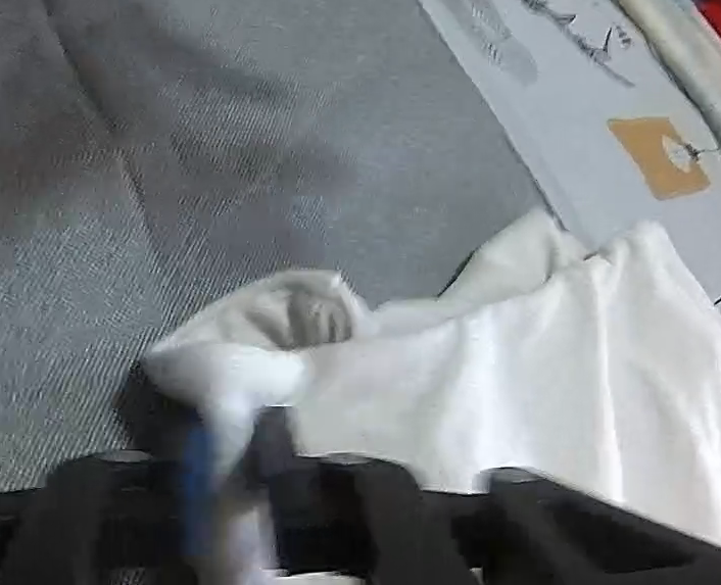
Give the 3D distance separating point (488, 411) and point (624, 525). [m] 0.105 m
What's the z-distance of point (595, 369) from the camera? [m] 0.252 m
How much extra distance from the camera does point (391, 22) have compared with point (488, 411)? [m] 0.156 m
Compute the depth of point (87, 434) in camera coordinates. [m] 0.159 m
